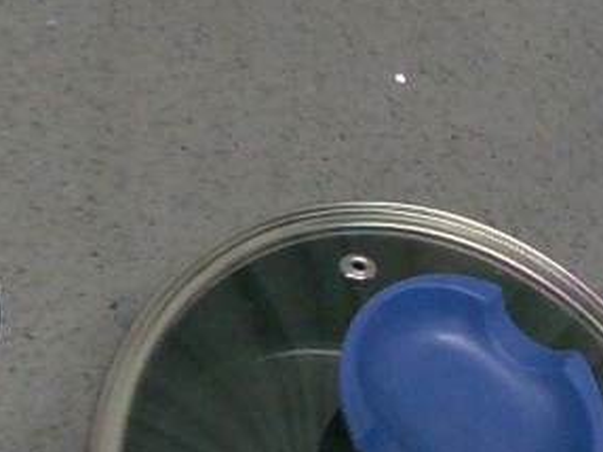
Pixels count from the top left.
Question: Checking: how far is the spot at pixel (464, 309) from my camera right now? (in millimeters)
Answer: 204mm.

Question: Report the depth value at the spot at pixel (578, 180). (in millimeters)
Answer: 432mm.

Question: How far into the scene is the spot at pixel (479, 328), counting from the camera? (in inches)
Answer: 8.0in.

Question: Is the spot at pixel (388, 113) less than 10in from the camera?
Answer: No.

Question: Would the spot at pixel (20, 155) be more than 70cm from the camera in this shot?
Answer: No.

